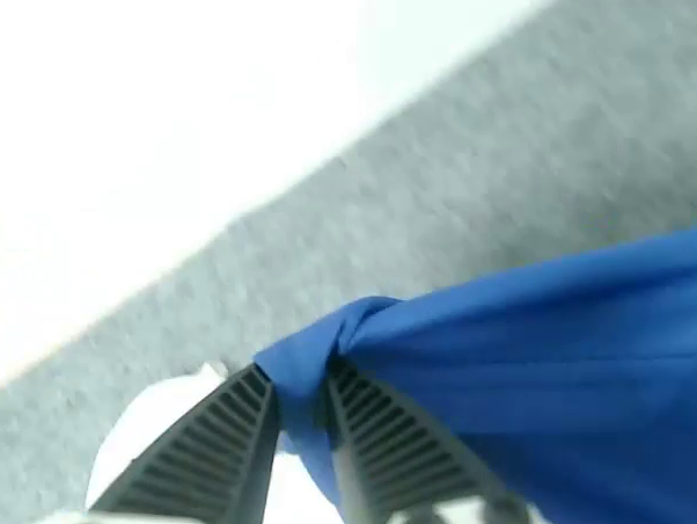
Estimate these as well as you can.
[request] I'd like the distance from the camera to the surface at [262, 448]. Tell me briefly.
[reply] Along the camera's viewing axis, the surface at [262, 448] is 102 millimetres out.
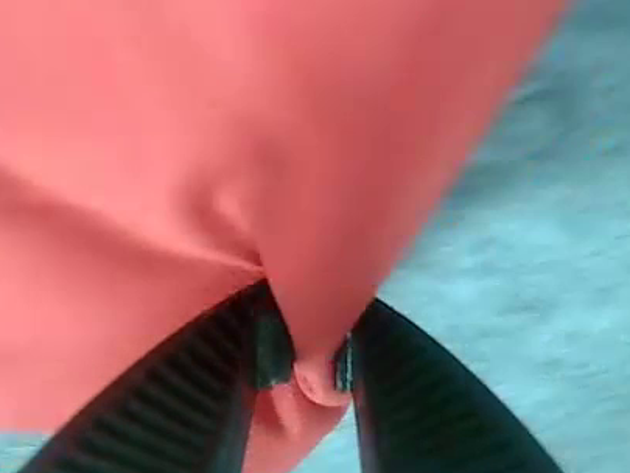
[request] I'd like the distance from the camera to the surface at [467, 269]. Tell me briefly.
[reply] Along the camera's viewing axis, the surface at [467, 269] is 142 millimetres out.
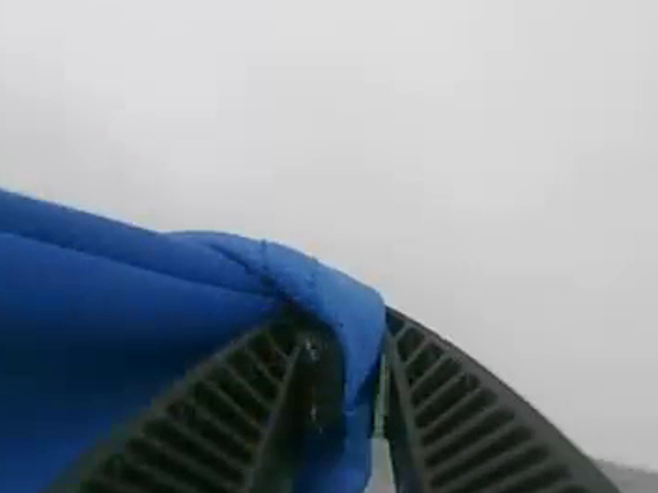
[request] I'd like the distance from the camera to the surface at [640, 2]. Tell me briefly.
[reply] Along the camera's viewing axis, the surface at [640, 2] is 505 millimetres out.
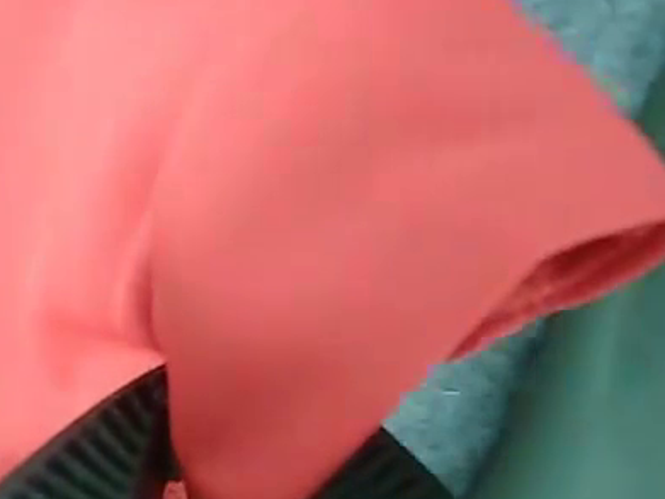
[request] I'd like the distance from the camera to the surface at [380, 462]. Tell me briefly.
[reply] Along the camera's viewing axis, the surface at [380, 462] is 106 millimetres out.
